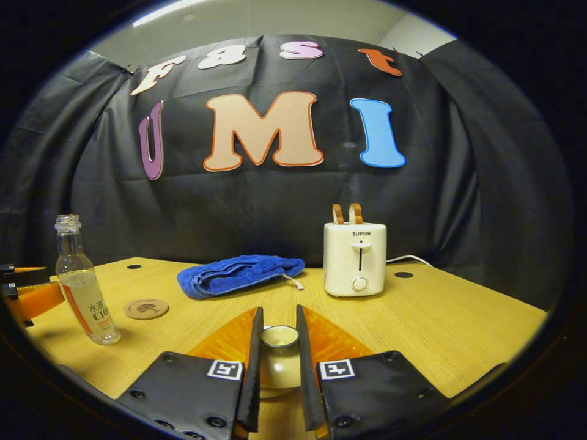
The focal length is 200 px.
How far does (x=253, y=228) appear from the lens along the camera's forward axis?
639 mm

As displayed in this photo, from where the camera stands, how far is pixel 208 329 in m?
0.240

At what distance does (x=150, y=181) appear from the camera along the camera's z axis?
0.539 meters

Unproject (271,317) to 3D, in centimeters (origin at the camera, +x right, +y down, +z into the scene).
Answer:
(-3.8, 20.2, 31.7)

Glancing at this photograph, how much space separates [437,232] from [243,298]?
698mm

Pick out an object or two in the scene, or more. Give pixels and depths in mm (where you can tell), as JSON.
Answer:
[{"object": "teacup lid", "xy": [279, 360], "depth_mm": 85}, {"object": "white toaster", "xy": [354, 260], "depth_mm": 395}, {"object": "folded blue towel", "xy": [239, 274]}, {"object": "wooden table", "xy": [441, 317]}, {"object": "bottle", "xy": [86, 288]}]

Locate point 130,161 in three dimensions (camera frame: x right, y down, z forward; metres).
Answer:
(-0.595, -0.252, 0.508)

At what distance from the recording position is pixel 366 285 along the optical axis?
0.384m

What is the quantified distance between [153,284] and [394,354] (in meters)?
0.552

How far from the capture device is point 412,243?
2.038 ft

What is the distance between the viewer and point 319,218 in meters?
0.635

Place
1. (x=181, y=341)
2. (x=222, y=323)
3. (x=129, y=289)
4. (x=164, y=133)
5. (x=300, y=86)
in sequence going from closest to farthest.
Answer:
(x=181, y=341) < (x=222, y=323) < (x=129, y=289) < (x=164, y=133) < (x=300, y=86)

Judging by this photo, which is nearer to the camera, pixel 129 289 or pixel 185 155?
pixel 129 289

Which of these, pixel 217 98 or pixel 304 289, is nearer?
pixel 304 289

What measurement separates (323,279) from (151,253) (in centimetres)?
64.7

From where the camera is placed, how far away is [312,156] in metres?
0.609

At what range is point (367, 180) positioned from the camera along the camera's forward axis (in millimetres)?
619

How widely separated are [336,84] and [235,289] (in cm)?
86.8
